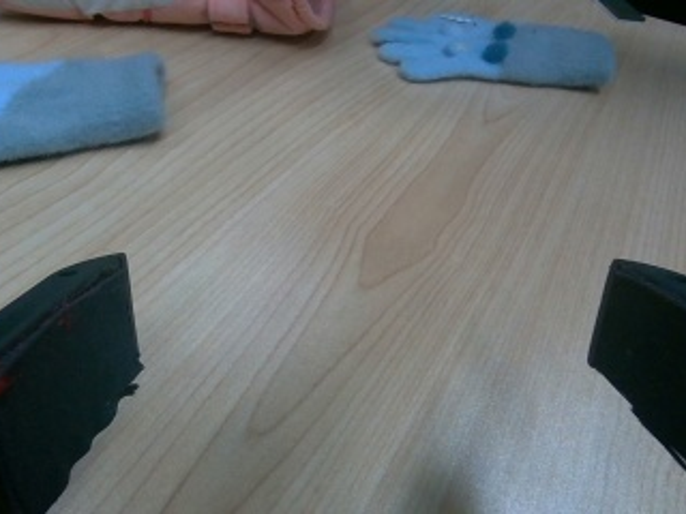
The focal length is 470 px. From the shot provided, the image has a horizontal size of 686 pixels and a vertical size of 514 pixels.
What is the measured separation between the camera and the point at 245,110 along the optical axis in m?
0.215

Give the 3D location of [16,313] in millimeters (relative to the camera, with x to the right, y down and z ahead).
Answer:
(-47, 8, 63)

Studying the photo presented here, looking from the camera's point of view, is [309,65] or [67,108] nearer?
[67,108]

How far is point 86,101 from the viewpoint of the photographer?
0.597 feet

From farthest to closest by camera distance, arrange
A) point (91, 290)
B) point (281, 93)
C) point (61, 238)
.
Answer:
1. point (281, 93)
2. point (61, 238)
3. point (91, 290)

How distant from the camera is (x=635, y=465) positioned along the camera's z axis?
4.82 inches

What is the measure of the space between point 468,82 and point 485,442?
20.4 cm

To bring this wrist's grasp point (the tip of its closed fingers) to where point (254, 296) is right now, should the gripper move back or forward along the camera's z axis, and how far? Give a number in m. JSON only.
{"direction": "forward", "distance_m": 0.030}

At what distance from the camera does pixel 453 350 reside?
139 mm

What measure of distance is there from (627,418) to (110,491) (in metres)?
0.134

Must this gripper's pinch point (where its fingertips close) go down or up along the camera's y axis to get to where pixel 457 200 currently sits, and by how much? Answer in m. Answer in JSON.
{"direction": "up", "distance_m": 0.029}

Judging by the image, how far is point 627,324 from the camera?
0.084m

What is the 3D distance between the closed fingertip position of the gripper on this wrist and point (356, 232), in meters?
0.058

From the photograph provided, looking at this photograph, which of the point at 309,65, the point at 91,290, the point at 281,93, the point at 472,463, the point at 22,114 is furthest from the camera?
the point at 309,65

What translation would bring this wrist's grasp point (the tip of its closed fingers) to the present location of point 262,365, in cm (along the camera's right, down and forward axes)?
(-2.7, 2.3, 1.5)

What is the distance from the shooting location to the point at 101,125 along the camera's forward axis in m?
0.177

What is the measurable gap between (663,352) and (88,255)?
5.94 inches

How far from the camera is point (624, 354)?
8.5 cm

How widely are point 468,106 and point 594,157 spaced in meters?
0.065

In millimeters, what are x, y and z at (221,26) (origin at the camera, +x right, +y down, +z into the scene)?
(-66, -126, 249)

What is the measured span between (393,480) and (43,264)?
0.121 metres

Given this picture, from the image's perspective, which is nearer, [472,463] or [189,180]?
[472,463]

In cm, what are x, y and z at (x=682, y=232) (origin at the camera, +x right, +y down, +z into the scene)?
(13.6, -1.0, 19.3)

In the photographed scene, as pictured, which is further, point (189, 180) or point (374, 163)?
point (374, 163)

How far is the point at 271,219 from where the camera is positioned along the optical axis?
16.7cm

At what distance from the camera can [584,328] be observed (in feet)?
0.498

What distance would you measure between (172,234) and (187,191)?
0.023m
